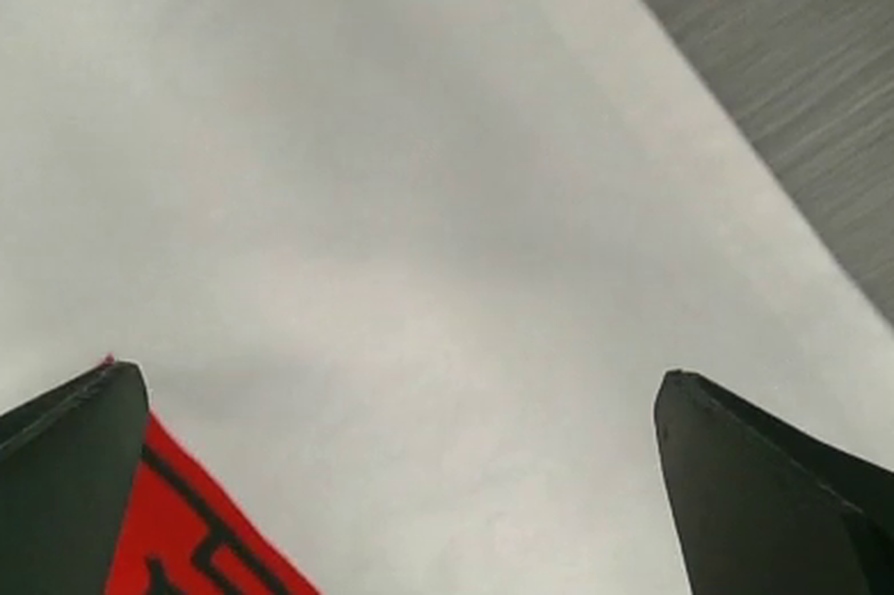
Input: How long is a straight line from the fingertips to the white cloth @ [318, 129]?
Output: Approx. 0.164 m.
